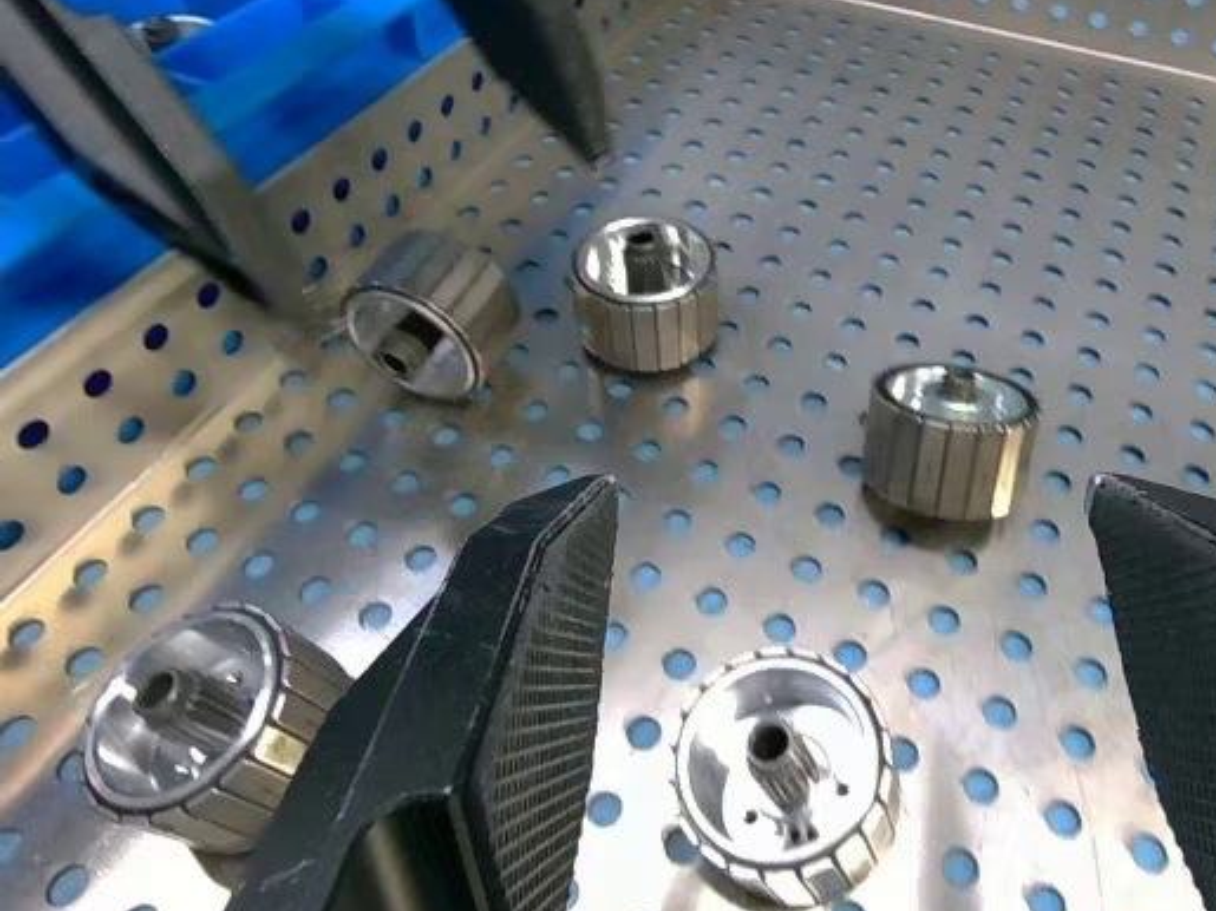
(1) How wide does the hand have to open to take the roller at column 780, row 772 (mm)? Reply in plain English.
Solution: That'd be about 36 mm.
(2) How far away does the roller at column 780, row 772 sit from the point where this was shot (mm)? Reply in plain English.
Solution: 146 mm.
